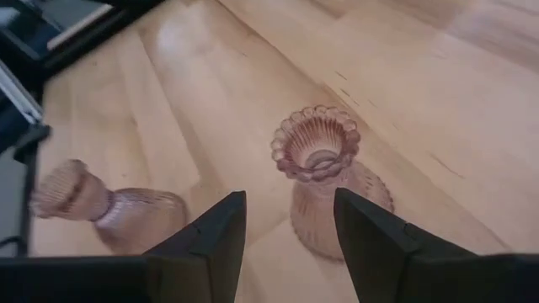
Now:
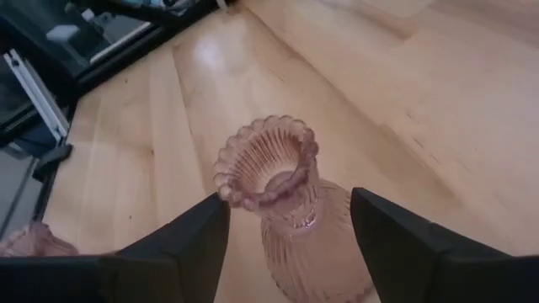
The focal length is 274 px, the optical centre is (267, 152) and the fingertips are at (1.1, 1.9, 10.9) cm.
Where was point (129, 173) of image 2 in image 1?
[116, 142]
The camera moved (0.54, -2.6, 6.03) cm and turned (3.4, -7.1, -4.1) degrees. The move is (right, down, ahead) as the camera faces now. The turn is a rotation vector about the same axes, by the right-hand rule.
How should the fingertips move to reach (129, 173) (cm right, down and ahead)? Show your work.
Match in image 1: (116, 142)
Lens distortion: small
Corrected for the turn = (116, 142) rotated by (-3.4, 7.1, 4.1) degrees = (158, 149)
Shift in x = 158 - 129 = 29 px
Pixels from centre = 158 - 267 = -109 px
Depth = (focal length * move right - pixels from centre * move ahead) / shift = (274 * 0.54 - (-109) * 6.03) / 29 = (147.96 - (-657.27)) / 29 = 805.23 / 29 = 27.8 cm
Right of the camera = (x - centre x) * depth / focal length = (129 - 267) * 27.8 / 274 = -14.0 cm
Down from the camera = (y - centre y) * depth / focal length = (173 - 152) * 27.8 / 274 = 2.1 cm
From the fingertips = (right, down, depth) - fingertips = (-14.0, 2.1, 27.8) - (1.1, 1.9, 10.9) = (-15.1, 0.2, 16.9) cm
Between the fingers? no
